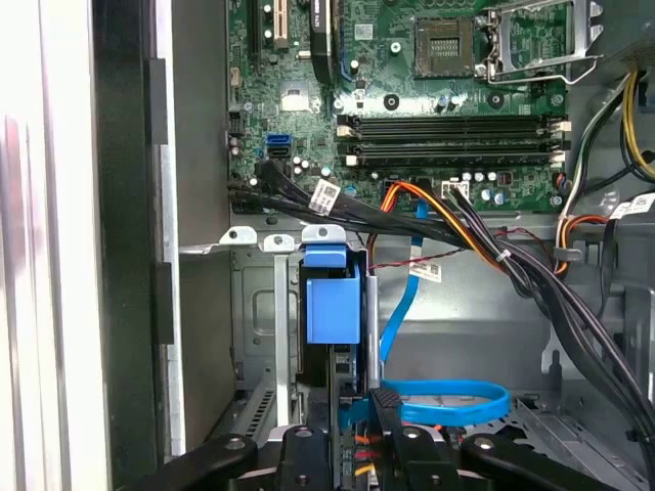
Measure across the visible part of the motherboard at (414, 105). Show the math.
Actual span ≈ 24.4 cm
Endpoints: (229, 105), (565, 105)
Apparent span = 565 − 229 = 336 px
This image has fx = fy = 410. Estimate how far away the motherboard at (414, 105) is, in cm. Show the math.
Distance from the camera = focal length × actual span / apparent span = 410 × 24.4 / 336 = 29.8 cm
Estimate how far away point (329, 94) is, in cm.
29.8
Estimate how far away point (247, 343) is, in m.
0.322
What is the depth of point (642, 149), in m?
0.298
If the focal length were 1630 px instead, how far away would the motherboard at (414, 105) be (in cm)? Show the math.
Distance from the camera = focal length × actual span / apparent span = 1630 × 24.4 / 336 = 118.4 cm
